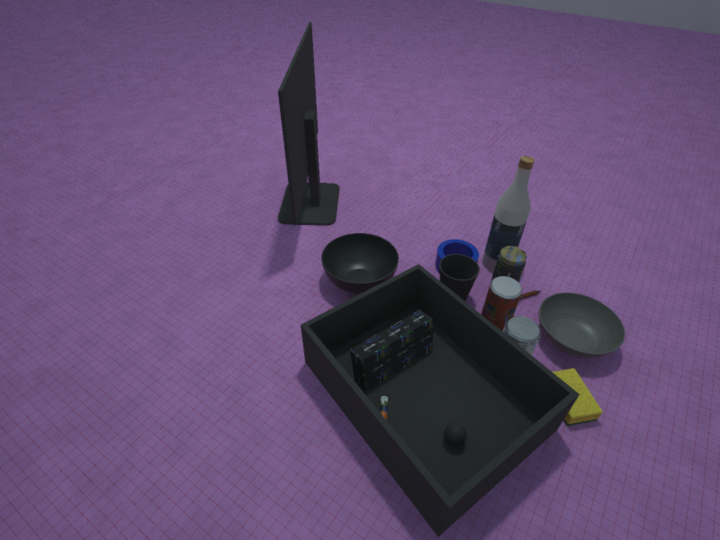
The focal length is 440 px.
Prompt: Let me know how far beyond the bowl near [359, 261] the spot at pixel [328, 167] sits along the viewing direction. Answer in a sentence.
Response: From the viewpoint, the spot at pixel [328, 167] is farther than the bowl near [359, 261] by approximately 37.8 cm.

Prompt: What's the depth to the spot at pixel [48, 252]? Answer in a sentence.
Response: From the viewpoint of this photo, the spot at pixel [48, 252] is 116.7 cm away.

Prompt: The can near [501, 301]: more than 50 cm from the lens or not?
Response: yep

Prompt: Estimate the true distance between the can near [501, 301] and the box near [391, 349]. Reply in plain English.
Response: Straight-line distance, the can near [501, 301] to the box near [391, 349]: 25.2 cm.

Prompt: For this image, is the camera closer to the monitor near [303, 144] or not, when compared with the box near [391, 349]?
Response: nope

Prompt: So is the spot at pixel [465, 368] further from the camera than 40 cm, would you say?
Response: yep

